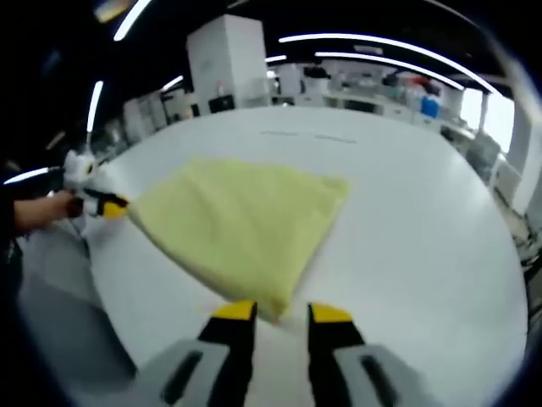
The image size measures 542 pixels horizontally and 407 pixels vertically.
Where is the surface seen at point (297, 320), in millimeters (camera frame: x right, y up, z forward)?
(16, -81, 125)

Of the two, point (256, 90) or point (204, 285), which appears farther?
point (256, 90)

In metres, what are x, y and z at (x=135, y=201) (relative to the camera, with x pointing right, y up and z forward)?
(-0.318, 0.039, 0.300)

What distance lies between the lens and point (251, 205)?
23.5 cm

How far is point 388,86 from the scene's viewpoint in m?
3.431

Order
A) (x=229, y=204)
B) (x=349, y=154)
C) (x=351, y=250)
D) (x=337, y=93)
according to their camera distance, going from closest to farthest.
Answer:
(x=351, y=250) < (x=229, y=204) < (x=349, y=154) < (x=337, y=93)

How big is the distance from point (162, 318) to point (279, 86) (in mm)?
2680

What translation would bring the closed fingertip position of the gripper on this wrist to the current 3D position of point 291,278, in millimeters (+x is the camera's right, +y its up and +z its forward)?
(1, 3, 23)

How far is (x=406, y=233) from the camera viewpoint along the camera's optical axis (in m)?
0.173

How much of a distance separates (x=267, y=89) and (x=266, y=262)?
2.731 metres

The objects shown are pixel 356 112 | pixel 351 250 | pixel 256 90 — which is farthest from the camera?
pixel 256 90

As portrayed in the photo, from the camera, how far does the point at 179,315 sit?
131 mm

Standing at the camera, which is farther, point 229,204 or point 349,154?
point 349,154

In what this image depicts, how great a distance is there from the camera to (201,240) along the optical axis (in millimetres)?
198

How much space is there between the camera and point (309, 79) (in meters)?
1.801

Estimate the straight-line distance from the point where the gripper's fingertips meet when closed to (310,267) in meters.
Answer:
0.039

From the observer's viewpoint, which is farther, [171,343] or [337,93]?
[337,93]

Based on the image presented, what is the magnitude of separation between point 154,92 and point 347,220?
21.997 ft

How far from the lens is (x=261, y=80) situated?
79.50 inches

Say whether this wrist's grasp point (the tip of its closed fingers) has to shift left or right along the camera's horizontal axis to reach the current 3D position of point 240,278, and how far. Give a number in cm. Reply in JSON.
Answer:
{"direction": "left", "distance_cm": 4.6}

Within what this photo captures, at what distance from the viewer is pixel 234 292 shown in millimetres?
146

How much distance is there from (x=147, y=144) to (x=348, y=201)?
123.4cm

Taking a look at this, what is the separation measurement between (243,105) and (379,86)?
444.6 centimetres

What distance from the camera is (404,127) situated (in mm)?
571

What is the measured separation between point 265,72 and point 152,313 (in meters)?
3.606

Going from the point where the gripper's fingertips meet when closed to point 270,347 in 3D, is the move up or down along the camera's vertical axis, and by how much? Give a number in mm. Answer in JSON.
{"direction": "down", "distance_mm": 42}

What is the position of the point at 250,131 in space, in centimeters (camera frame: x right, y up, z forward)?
(-9.5, 30.4, 55.5)
